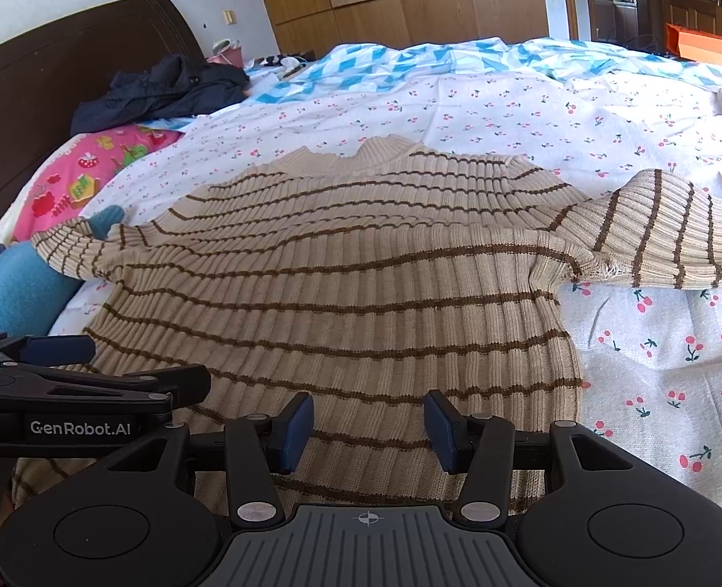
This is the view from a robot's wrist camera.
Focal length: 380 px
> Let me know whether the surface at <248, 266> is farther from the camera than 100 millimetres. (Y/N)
Y
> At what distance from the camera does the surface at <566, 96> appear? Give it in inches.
Roughly 15.2 inches.
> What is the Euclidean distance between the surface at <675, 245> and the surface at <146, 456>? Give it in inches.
Somewhere around 11.0 inches.
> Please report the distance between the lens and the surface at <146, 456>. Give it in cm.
That's 6.9 centimetres.
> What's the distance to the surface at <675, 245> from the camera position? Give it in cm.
The camera is 18.1 centimetres from the surface at <675, 245>.
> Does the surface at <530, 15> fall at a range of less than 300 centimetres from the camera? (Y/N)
Y
